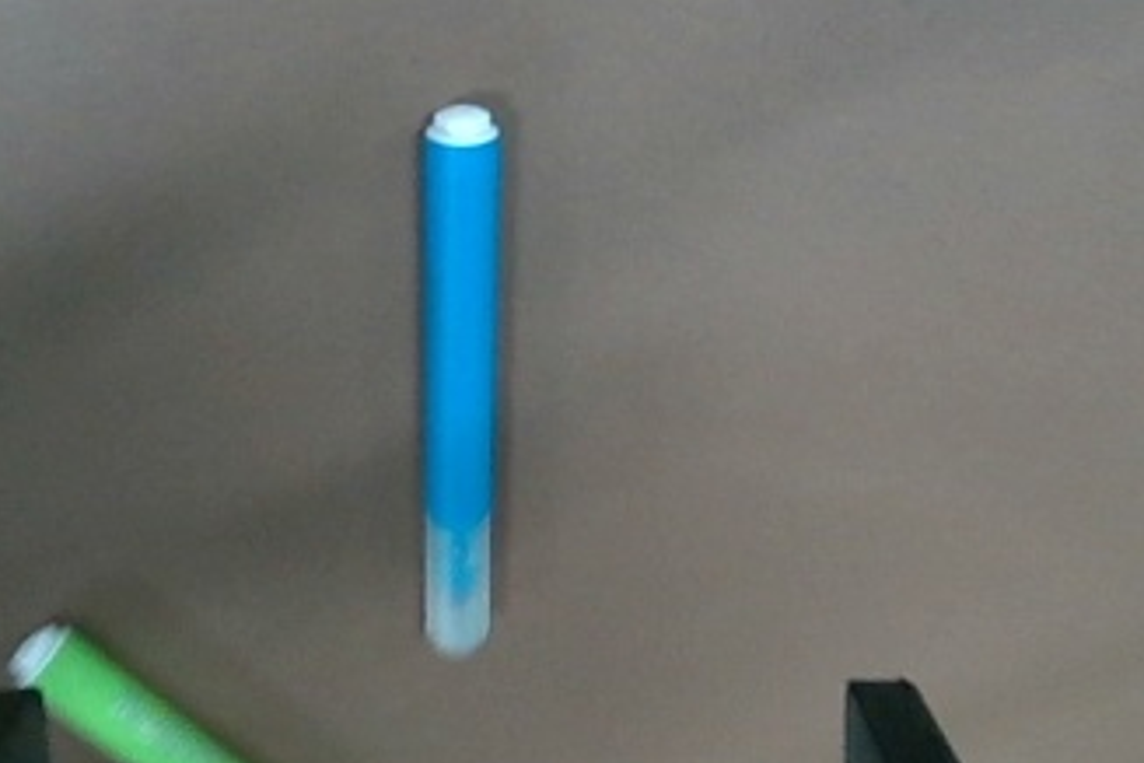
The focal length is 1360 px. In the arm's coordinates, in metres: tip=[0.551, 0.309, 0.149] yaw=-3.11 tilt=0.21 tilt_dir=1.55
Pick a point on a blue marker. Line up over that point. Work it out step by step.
Blue marker: at (456, 141)
Where the gripper would land: (490, 282)
Error right in the image ≈ -0.007 m
Error up in the image ≈ 0.032 m
Image right, in the arm's axes = (cos(yaw), sin(yaw)) = (cos(-3.11), sin(-3.11)) = (-1.000, -0.032)
Image up, in the arm's axes = (-sin(yaw), cos(yaw)) = (0.032, -1.000)
Move = error right · image right + error up · image up = -0.007 · (-1.000, -0.032) + 0.032 · (0.032, -1.000) = (0.008, -0.032) m
Target = tip + move = (0.551, 0.309) + (0.008, -0.032) = (0.559, 0.277) m
Distance to move = √(0.008² + (-0.032)²) = 0.033 m
Lined up already (within 0.02 m)? 0.033 ≥ 0.02, so no
